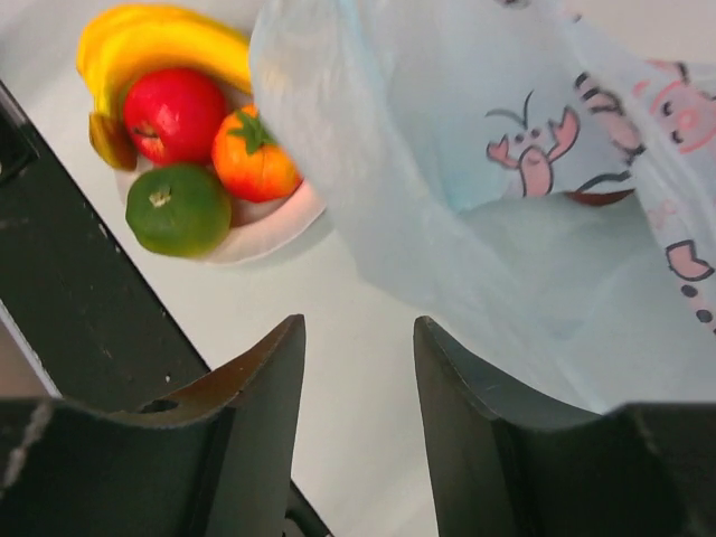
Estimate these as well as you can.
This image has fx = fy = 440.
Estimate how far from the lens the surface at (625, 272) is. Report lengths in cm. -> 34.5
camera to the surface at (224, 486) longer than camera to the surface at (197, 267)? -> No
The surface at (572, 340) or the surface at (441, 366), farther from camera? -> surface at (572, 340)
Could you estimate how far the surface at (685, 348) is from the camera, in cm? -> 33.1
what is distance of the surface at (197, 328) to the camera
Report lengths in cm. -> 38.8
how far is it the surface at (224, 486) to the surface at (197, 328)
Report lengths in cm. -> 34.0
